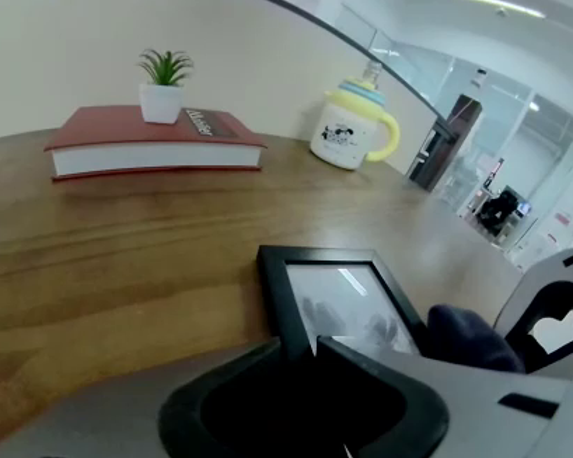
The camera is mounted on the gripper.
(1) Need to know how much deeper point (x=489, y=196) is than point (x=160, y=230).
Solution: 313.6 cm
(2) Is it point (x=306, y=55) or point (x=308, y=224) that's farther from the camera?
Solution: point (x=306, y=55)
(3) does point (x=198, y=100) exceed 51 cm in distance from the camera
Solution: nope
(4) Estimate how far point (x=306, y=55) lies from point (x=160, y=230) in the physical scene.
Solution: 43.4 cm
(5) What's the straight distance from point (x=198, y=100) over to point (x=308, y=224)?
Solution: 31.0 cm
